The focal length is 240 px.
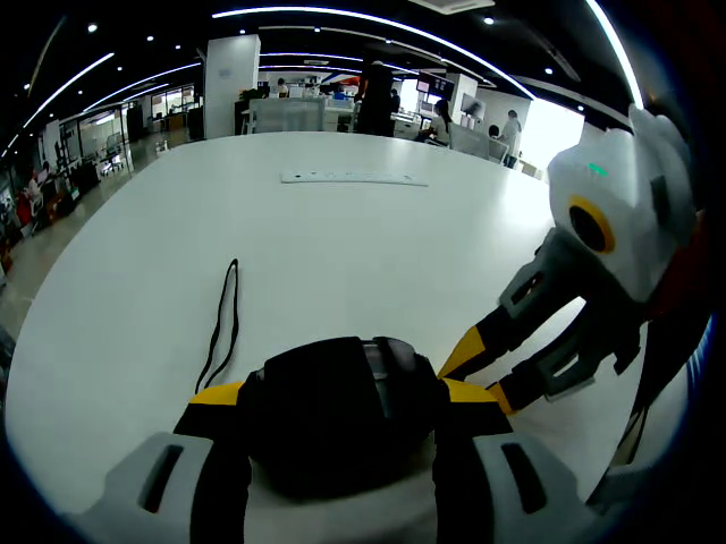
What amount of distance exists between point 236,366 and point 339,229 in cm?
19.7

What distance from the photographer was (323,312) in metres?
0.192

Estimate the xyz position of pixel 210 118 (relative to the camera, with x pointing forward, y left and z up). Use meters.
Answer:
(3.494, 2.964, 3.302)

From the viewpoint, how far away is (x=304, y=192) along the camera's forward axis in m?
0.358

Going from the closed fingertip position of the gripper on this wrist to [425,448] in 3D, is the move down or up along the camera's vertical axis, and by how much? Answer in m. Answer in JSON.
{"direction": "down", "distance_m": 0.050}

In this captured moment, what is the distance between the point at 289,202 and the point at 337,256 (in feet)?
0.462

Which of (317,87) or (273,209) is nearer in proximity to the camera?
(273,209)

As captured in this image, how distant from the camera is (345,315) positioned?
0.193 m

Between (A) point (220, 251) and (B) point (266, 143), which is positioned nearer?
(A) point (220, 251)

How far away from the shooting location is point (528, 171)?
395.3 cm

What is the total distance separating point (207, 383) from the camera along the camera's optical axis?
129 millimetres

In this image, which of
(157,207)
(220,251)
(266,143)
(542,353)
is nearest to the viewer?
(542,353)

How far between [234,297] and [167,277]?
0.093 metres

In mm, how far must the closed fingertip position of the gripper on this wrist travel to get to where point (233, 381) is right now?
88

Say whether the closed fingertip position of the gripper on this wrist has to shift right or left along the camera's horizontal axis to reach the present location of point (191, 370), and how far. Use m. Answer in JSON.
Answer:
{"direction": "left", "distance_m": 0.120}

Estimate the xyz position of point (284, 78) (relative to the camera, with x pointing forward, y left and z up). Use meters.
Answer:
(4.184, 1.694, 4.871)

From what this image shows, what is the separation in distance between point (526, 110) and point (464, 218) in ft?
20.337

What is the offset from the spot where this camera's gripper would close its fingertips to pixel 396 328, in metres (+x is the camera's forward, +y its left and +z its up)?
(0.074, -0.031, 0.017)

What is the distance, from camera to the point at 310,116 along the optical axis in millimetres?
1300

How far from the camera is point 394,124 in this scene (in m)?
2.694

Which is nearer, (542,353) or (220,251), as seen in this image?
(542,353)

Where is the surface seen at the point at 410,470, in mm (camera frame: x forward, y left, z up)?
(107, -34, -117)

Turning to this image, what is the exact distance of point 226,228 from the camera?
0.262m

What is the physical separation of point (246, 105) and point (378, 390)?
12.062 ft

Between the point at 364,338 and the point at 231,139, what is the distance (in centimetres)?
85.9

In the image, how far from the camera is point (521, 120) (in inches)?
145.94

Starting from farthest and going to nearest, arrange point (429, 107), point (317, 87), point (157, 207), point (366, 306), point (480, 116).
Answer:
point (317, 87), point (480, 116), point (429, 107), point (157, 207), point (366, 306)
